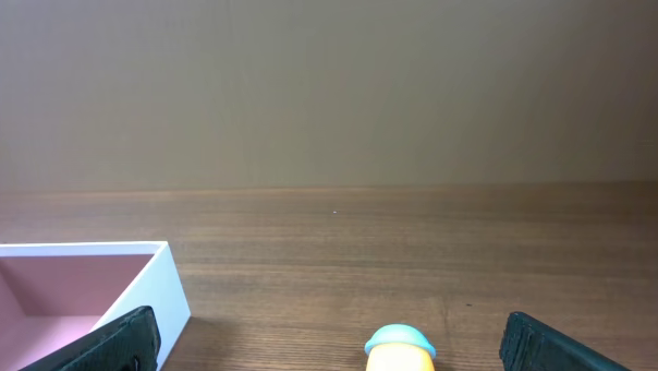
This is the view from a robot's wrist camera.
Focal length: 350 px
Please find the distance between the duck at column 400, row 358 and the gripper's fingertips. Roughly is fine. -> About 7 in
